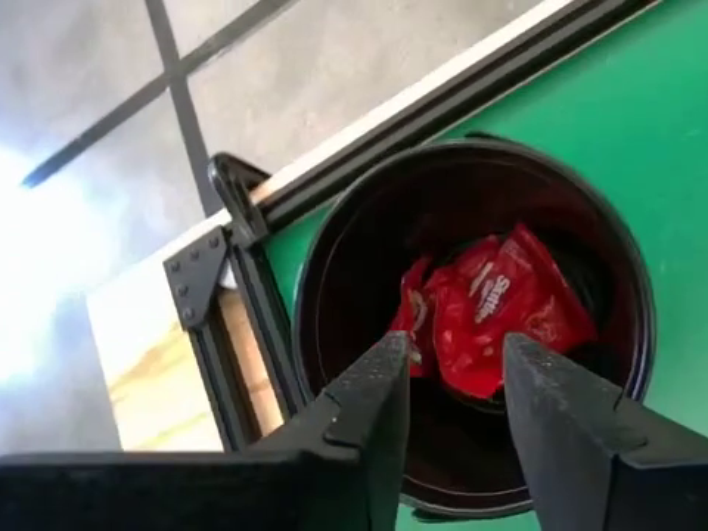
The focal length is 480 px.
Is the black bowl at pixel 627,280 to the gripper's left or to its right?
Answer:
right
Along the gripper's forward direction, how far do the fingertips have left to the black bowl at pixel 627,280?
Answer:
0.071 m
